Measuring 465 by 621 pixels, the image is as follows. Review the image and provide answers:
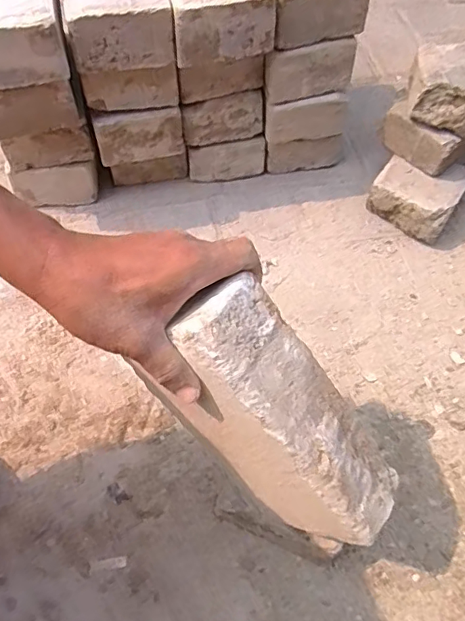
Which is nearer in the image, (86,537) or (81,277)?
(81,277)

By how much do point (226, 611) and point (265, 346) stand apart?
286 mm

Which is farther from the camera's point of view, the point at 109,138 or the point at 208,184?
the point at 208,184

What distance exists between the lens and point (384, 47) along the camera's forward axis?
0.873 metres

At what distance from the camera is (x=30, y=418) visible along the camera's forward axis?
0.557 meters

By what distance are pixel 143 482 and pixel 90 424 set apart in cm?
8.7

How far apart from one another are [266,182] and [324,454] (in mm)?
474

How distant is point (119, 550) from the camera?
0.486 m

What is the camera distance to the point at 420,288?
0.654 meters

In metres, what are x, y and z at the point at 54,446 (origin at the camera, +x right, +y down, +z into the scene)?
(-0.185, 0.142, 0.539)

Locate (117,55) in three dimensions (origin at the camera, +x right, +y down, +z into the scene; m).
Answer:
(-0.117, -0.260, 0.526)

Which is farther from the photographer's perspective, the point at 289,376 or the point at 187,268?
the point at 289,376

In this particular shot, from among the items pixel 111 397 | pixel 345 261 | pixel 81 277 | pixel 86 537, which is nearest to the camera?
pixel 81 277

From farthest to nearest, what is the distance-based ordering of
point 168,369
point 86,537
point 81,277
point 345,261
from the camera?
point 345,261
point 86,537
point 168,369
point 81,277

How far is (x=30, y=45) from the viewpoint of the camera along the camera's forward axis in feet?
1.600

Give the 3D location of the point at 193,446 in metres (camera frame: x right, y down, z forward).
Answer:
(-0.041, 0.141, 0.538)

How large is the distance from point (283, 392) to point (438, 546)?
28.9cm

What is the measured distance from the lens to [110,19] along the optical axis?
0.501 metres

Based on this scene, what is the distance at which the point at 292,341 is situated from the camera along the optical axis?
336mm

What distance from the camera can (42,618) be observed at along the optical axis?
0.453m

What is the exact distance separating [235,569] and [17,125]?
0.501 m

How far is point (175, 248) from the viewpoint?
0.295 metres

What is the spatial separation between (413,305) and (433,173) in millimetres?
171
